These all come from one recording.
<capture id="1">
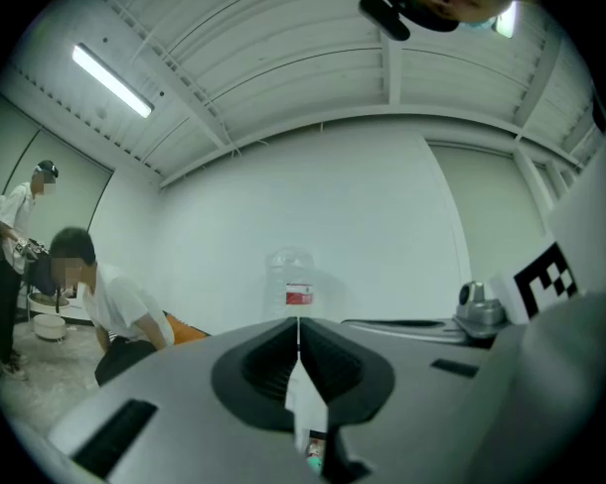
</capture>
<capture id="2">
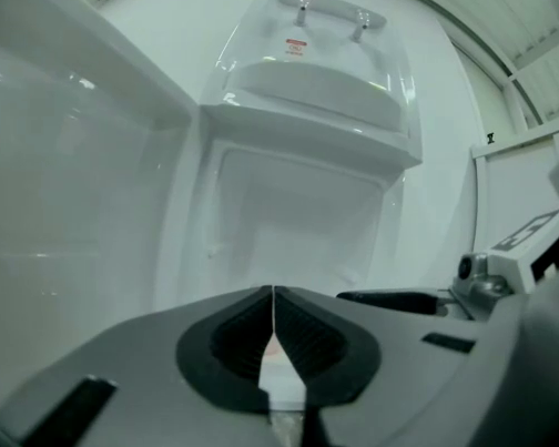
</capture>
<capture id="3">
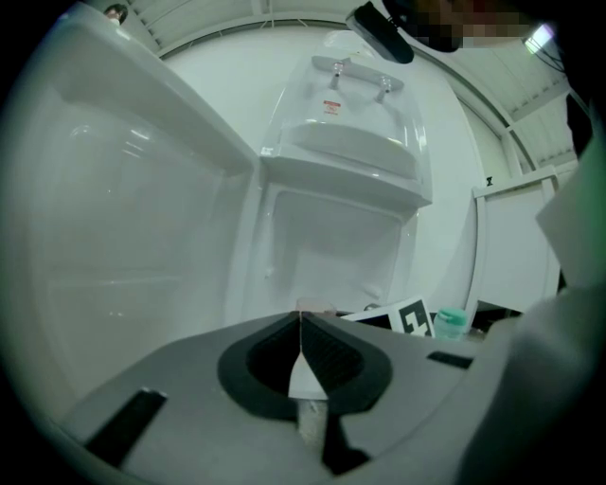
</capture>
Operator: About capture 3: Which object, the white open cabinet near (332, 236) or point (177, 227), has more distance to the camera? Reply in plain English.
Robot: The farther one is the white open cabinet near (332, 236).
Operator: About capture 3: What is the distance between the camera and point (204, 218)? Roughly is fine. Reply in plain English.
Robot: 15 cm or so.
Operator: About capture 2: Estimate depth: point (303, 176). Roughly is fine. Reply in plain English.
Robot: Looks like 34 cm.
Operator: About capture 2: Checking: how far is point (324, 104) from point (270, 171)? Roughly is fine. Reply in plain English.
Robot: Somewhere around 19 cm.
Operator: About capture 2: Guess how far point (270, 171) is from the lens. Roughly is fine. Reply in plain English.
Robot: Point (270, 171) sits about 32 cm away.
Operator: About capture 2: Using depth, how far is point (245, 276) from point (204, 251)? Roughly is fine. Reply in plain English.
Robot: roughly 17 cm
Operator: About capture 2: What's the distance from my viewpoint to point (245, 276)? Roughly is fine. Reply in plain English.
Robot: That's 35 cm.
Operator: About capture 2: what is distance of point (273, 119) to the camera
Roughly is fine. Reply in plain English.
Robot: Its depth is about 16 cm.
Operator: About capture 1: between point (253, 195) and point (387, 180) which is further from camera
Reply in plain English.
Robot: point (253, 195)
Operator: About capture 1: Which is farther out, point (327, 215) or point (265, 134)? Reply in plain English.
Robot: Farther: point (265, 134)
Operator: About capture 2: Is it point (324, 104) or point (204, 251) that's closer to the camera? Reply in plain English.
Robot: Going with point (324, 104).
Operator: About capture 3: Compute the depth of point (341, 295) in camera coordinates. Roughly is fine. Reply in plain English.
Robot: About 37 cm.
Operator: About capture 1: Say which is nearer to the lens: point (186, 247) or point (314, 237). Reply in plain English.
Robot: Going with point (314, 237).
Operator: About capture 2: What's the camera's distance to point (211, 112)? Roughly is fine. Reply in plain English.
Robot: Approximately 16 cm.
